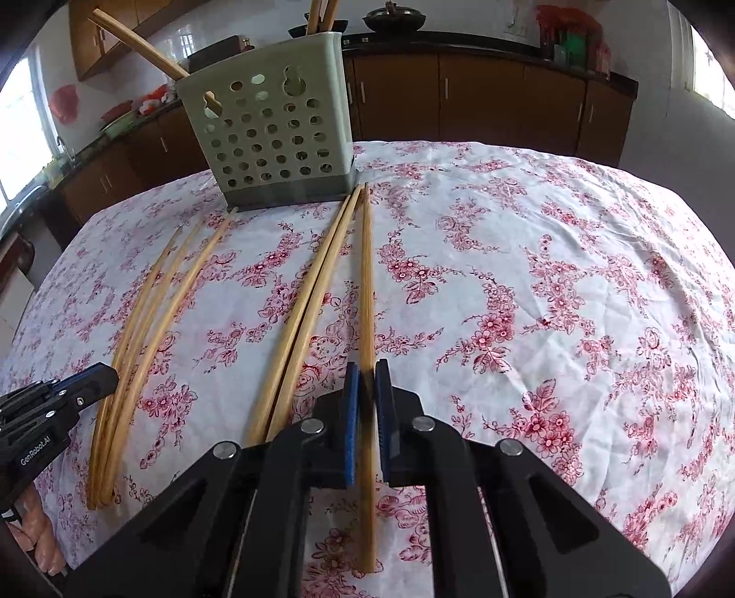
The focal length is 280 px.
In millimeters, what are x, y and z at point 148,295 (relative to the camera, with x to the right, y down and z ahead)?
(-178, -3, 181)

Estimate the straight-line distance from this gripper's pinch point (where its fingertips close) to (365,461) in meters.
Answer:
0.040

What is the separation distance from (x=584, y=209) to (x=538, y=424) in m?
0.218

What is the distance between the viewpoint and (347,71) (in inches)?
37.13

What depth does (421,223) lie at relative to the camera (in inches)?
7.83

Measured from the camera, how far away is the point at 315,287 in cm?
15.9

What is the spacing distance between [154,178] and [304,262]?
6.249ft

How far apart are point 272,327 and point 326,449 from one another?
0.306 feet

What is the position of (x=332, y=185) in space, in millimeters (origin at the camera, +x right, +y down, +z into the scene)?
(-29, -94, 221)

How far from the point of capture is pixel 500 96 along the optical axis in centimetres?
94.6

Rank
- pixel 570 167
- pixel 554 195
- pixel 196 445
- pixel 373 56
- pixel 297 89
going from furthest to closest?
pixel 373 56 > pixel 570 167 > pixel 554 195 > pixel 297 89 > pixel 196 445

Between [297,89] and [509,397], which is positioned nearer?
[509,397]

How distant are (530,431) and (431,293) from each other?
0.090m

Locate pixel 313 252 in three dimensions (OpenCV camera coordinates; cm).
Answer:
(-3.6, -3.1, 18.7)

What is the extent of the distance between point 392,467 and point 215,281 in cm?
17.1

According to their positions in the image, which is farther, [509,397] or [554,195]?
[554,195]

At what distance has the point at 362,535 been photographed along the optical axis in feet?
0.268

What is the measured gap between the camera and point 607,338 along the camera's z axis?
0.120 metres

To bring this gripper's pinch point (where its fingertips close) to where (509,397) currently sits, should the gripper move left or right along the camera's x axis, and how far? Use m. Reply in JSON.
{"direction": "right", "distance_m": 0.064}

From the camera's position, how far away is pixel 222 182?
21.8 centimetres

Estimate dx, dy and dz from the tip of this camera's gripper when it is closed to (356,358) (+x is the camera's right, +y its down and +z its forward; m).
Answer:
(-0.006, -0.008, 0.005)

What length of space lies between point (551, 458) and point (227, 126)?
0.954ft

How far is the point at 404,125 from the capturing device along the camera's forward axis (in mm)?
1135

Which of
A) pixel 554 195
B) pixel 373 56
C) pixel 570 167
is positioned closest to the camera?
pixel 554 195

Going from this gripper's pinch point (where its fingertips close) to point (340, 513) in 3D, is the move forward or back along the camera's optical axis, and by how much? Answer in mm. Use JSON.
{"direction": "back", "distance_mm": 40}

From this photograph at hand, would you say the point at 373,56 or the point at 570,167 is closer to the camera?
the point at 570,167

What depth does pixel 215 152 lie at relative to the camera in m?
0.191
